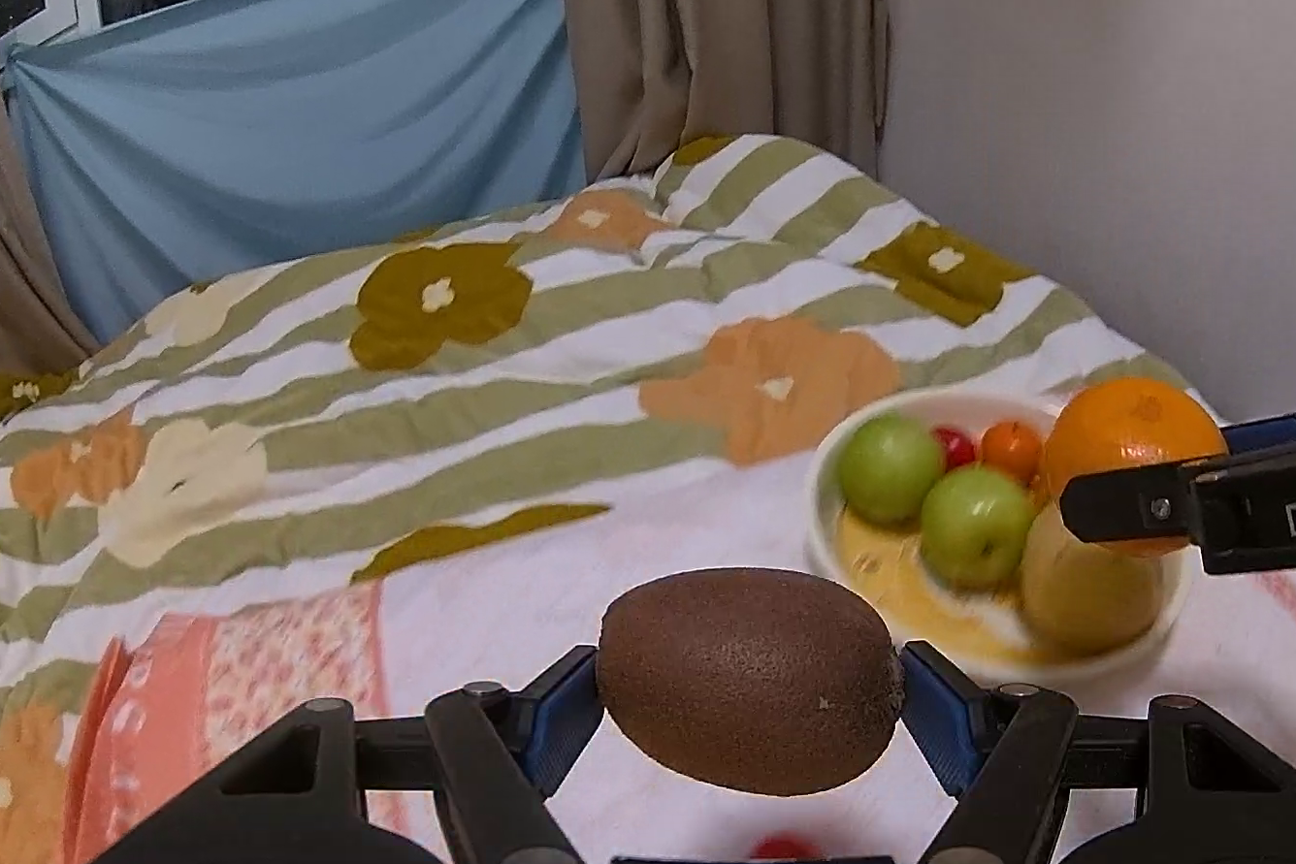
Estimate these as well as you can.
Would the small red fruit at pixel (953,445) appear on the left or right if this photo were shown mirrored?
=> left
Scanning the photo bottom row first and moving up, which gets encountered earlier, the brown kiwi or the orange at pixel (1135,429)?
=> the brown kiwi
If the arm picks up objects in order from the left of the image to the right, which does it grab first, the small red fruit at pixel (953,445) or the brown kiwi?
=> the brown kiwi
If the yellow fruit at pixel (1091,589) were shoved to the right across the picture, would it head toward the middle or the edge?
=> the edge
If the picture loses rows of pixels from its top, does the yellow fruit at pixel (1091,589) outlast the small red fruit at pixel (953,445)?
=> yes
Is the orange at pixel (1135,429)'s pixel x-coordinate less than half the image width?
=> no
